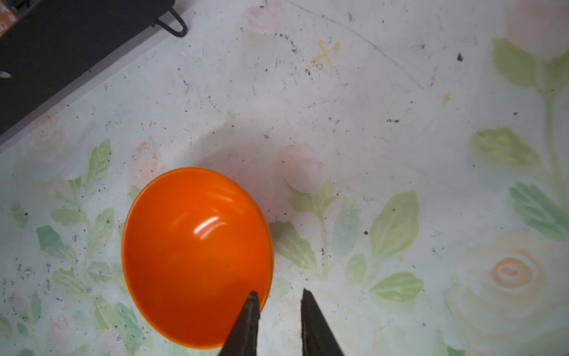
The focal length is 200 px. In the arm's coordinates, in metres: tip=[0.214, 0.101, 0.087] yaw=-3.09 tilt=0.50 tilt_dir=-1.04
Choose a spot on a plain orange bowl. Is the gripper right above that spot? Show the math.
Plain orange bowl: pixel (198, 257)
Spot straight below the gripper: (299, 248)
Offset right in the image ≈ -0.085 m
Offset up in the image ≈ -0.008 m
Image right, in the arm's axes = (cos(yaw), sin(yaw)) = (cos(-3.09), sin(-3.09)) = (-0.999, -0.052)
Image up, in the arm's axes = (-sin(yaw), cos(yaw)) = (0.052, -0.999)
Move = offset right * image right + offset up * image up = -0.085 * (-0.999, -0.052) + (-0.008) * (0.052, -0.999) = (0.084, 0.012) m
Target = tip + move = (0.214, 0.101) + (0.084, 0.012) = (0.298, 0.113) m
Distance to move = sqrt(0.084^2 + 0.012^2) = 0.085 m
Lined up (within 0.02 m)? 0.085 >= 0.02, so no
